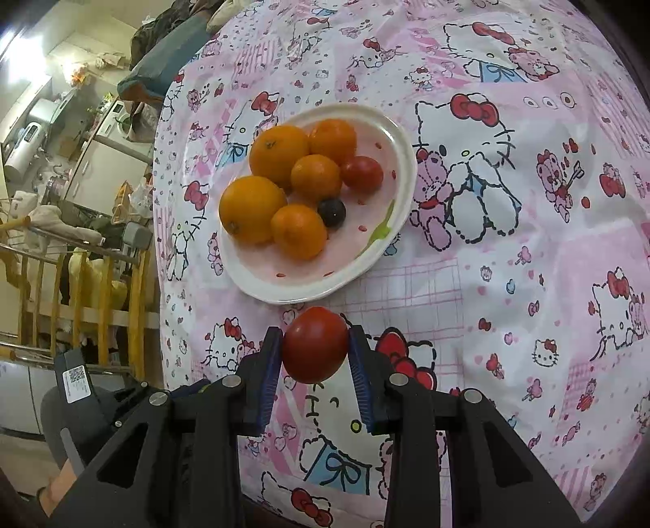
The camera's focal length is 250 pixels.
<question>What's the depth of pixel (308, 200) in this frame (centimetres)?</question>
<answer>Approximately 20.6 centimetres</answer>
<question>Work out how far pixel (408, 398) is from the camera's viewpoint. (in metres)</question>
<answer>Approximately 0.067 metres</answer>
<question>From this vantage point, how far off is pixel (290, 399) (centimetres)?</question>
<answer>Approximately 18.6 centimetres</answer>
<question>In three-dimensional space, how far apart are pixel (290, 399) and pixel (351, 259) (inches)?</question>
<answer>Approximately 4.8 inches</answer>
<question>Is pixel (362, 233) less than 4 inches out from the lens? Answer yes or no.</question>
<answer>No</answer>
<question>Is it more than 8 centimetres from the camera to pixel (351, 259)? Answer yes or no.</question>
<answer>Yes</answer>
